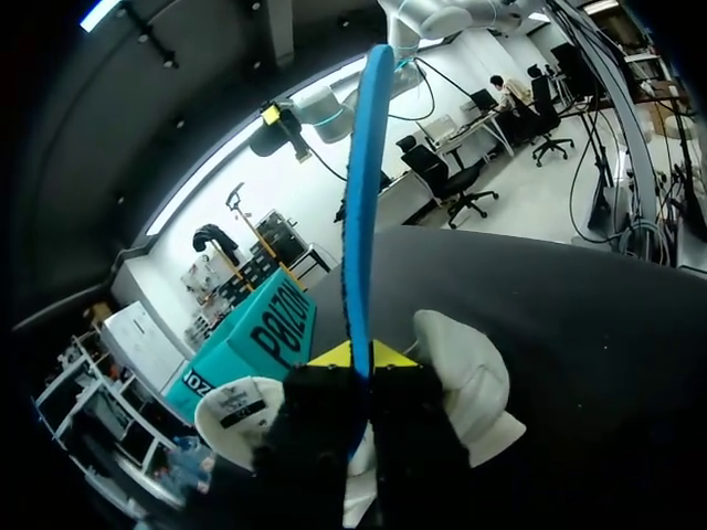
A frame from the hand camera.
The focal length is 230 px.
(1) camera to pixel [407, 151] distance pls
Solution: ~7.8 ft
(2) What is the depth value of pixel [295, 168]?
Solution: ~9.5 ft
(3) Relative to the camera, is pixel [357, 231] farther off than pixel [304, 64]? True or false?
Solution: false
